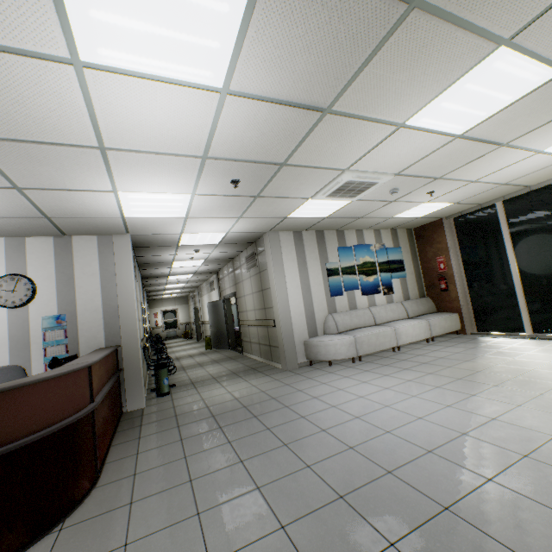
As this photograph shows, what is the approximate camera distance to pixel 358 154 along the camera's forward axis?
3588 mm

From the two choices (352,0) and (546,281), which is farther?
(546,281)

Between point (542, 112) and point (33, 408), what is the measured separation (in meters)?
5.94

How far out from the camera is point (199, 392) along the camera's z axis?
18.2ft

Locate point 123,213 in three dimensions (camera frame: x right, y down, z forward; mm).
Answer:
(-2435, -1000, 4414)

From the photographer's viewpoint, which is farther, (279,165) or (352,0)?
(279,165)

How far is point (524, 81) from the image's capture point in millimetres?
2643

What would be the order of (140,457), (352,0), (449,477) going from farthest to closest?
(140,457) → (449,477) → (352,0)

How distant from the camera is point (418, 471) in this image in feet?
7.48

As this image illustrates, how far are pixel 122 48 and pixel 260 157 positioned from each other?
5.67 ft

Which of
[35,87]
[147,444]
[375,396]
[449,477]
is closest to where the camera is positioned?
[35,87]

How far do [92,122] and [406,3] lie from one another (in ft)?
8.35

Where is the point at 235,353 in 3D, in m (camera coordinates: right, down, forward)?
(-1.46, 2.81, 10.04)

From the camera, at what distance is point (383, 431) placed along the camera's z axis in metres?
3.00

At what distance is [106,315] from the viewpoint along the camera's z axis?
5105mm

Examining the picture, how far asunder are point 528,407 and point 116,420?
5472 mm

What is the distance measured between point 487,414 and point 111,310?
5.86 m

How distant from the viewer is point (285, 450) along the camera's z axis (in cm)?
290

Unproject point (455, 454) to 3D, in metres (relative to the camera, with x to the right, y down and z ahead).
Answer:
(1.58, 1.57, 2.42)

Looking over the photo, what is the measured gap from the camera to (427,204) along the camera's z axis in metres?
6.32

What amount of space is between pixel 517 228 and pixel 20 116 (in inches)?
345

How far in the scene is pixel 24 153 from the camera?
2.66 m
